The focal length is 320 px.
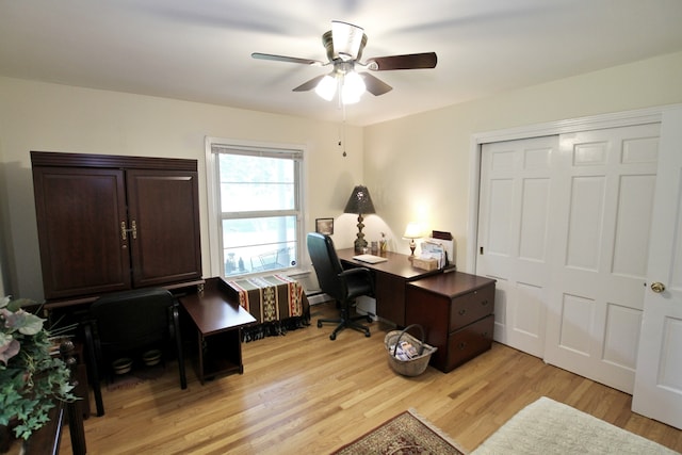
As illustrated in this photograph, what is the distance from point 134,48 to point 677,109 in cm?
329

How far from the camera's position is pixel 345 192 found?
4.21m

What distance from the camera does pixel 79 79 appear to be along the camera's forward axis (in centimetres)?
242

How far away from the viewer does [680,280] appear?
1.95 meters

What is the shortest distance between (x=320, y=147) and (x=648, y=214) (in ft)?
10.1

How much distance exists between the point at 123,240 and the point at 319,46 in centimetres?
199

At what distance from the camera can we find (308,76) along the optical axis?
7.83ft

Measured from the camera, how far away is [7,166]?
2.40m

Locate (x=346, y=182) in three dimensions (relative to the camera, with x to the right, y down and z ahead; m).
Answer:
(0.08, -0.59, 4.22)

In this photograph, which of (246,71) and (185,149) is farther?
(185,149)

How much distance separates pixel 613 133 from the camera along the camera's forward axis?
7.47 ft

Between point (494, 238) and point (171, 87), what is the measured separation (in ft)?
10.4

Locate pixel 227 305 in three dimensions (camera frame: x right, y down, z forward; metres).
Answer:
(-0.96, 0.66, 2.70)

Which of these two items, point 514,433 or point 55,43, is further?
point 55,43

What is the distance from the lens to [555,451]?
120cm

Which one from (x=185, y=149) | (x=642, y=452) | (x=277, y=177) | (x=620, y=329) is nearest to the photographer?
(x=642, y=452)

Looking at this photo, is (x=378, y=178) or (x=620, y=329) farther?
(x=378, y=178)

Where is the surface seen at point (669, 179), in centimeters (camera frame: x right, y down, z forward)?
(200, -29, 194)

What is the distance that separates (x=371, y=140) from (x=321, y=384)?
2.97m

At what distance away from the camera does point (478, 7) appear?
59.4 inches

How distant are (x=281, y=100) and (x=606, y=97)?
2.59 m

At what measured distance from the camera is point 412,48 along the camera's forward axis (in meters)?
1.96

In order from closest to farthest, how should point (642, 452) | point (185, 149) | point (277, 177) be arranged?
point (642, 452)
point (185, 149)
point (277, 177)
